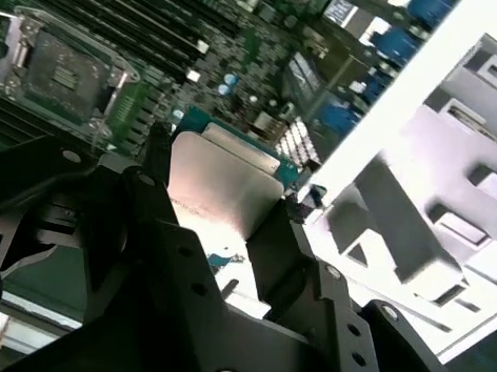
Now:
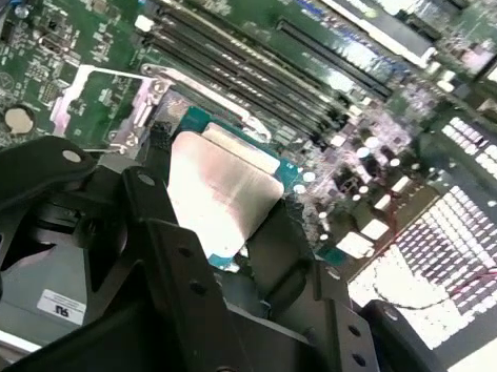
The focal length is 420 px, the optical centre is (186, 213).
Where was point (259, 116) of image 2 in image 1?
[127, 56]
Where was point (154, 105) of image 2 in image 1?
[30, 46]
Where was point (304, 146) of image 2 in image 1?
[173, 86]
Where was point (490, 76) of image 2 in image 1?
[327, 13]
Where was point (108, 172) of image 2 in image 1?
on the gripper
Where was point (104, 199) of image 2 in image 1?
on the gripper
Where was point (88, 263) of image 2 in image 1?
on the gripper
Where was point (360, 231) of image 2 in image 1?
hidden
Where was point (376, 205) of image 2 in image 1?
hidden
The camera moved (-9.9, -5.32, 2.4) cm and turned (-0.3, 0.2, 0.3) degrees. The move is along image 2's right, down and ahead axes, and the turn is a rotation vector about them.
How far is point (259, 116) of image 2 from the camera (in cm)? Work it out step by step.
Match in image 1: (127, 56)
Lens distortion: small
With the camera's turn undone = (127, 56) rotated by (0.3, -0.2, -0.3) degrees = (125, 54)
Shift in x = 125 - 259 = -134 px
Pixels from centre = 125 - 186 = -61 px
Depth = (focal length * move right - pixels from centre * move ahead) / shift = (420 * (-9.9) - (-61) * 2.4) / (-134) = (-4158 - (-146.4)) / (-134) = -4011.6 / (-134) = 29.9 cm
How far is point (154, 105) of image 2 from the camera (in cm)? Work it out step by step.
Match in image 1: (30, 46)
Lens distortion: small
With the camera's turn undone = (30, 46) rotated by (0.3, -0.2, -0.3) degrees = (27, 44)
Shift in x = 27 - 154 = -127 px
Pixels from centre = 27 - 186 = -159 px
Depth = (focal length * move right - pixels from centre * move ahead) / shift = (420 * (-9.9) - (-159) * 2.4) / (-127) = (-4158 - (-381.6)) / (-127) = -3776.4 / (-127) = 29.7 cm
